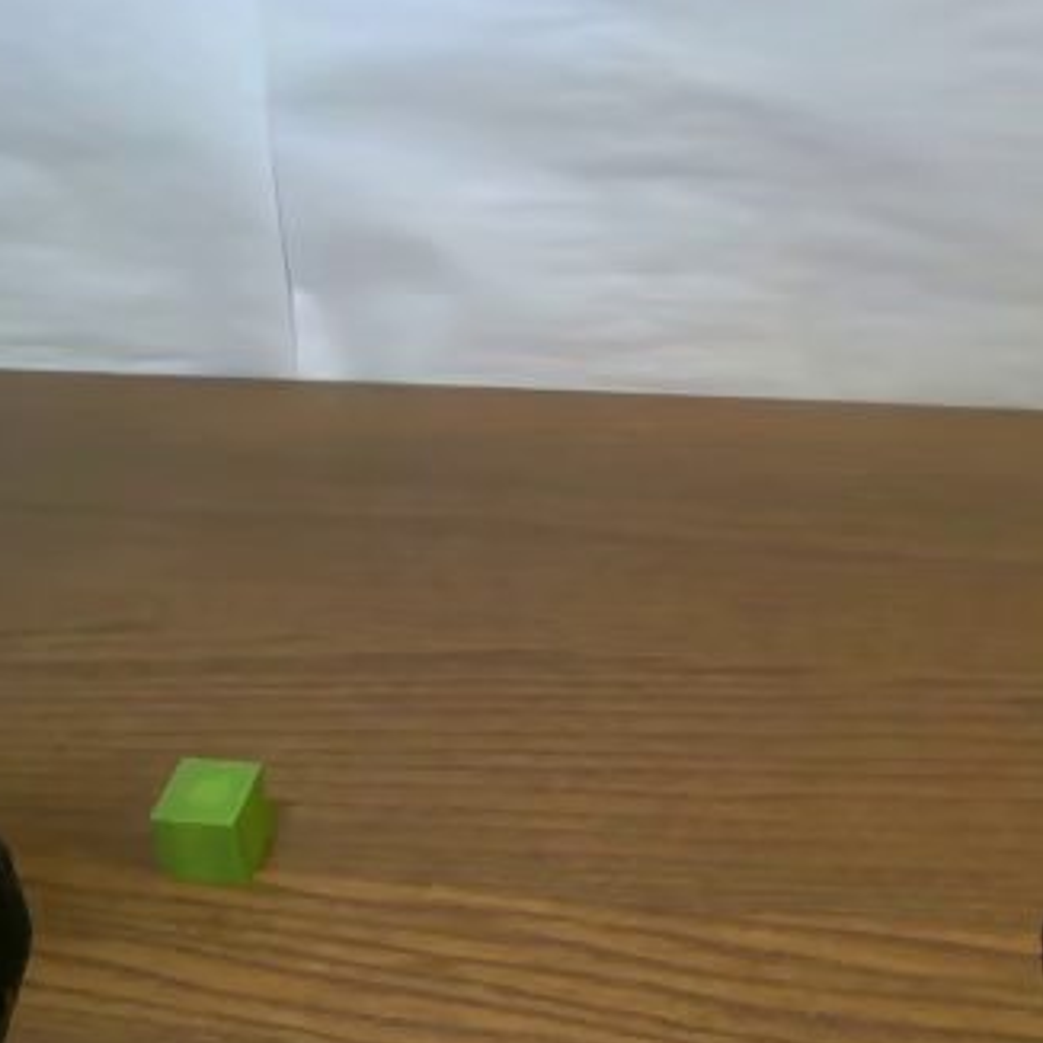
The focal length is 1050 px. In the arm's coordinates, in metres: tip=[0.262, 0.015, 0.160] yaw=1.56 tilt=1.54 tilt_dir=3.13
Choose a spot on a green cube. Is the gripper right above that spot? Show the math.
Green cube: pixel (209, 817)
Where the gripper would land: below the picture
Offset right in the picture ≈ -0.098 m
Offset up in the picture ≈ 0.155 m
Picture right, in the arm's axes = (cos(yaw), sin(yaw)) = (cos(1.56), sin(1.56)) = (0.011, 1.000)
Picture up, in the arm's axes = (-sin(yaw), cos(yaw)) = (-1.000, 0.011)
Move = offset right × picture right + offset up × picture up = -0.098 × (0.011, 1.000) + 0.155 × (-1.000, 0.011) = (-0.156, -0.096) m
New position = tip + move = (0.262, 0.015) + (-0.156, -0.096) = (0.106, -0.081) m
Distance to move = √((-0.156)² + (-0.096)²) = 0.183 m
Lined up (within 0.02 m)? 0.183 ≥ 0.02, so no
